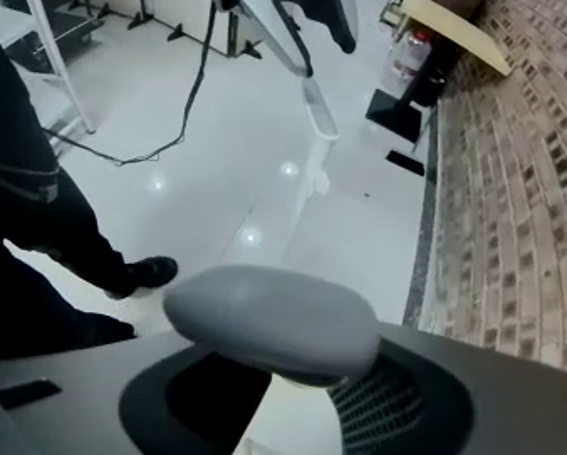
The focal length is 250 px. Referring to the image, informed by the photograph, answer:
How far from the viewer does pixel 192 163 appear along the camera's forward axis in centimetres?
113.3

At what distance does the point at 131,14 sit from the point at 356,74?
2.07 meters

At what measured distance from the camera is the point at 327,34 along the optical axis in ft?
6.47

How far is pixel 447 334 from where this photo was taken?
0.74 meters

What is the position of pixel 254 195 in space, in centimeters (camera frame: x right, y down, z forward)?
(-13.3, -14.1, 112.6)

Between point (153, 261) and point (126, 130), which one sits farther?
point (126, 130)

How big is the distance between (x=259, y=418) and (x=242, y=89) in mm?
1633

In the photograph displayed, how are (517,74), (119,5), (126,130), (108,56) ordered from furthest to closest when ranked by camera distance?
1. (119,5)
2. (108,56)
3. (126,130)
4. (517,74)

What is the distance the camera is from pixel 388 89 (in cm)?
168.8

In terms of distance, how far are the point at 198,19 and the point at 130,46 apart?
580 mm

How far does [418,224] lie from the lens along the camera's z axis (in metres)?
1.23

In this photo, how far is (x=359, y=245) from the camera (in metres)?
1.12

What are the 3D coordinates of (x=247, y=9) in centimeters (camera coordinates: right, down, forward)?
(-3.4, -18.5, 16.8)

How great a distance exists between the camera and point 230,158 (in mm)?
1183

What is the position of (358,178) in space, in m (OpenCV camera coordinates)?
(0.394, -0.251, 1.280)

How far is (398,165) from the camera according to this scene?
1.38 meters

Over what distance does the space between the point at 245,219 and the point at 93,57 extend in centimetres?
170.4

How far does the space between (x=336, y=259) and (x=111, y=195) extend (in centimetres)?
101.4

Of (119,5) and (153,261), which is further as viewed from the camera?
(119,5)

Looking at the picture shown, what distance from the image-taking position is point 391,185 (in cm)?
130.5

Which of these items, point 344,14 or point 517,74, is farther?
point 517,74

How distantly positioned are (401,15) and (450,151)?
2600 mm

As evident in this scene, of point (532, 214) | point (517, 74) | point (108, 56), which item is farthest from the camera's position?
point (108, 56)
